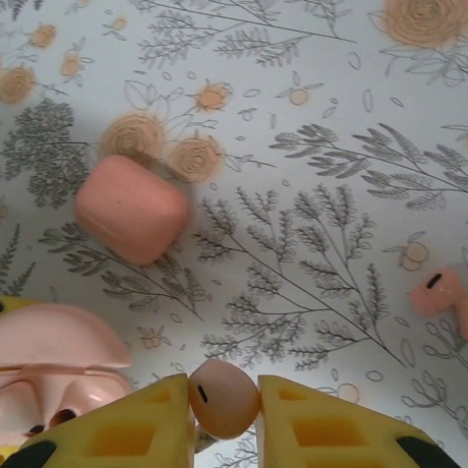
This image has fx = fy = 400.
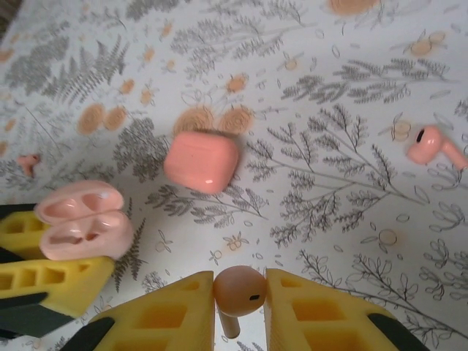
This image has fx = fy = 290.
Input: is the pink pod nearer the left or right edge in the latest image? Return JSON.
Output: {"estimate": "left"}
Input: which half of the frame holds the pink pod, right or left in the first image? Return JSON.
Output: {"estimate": "left"}
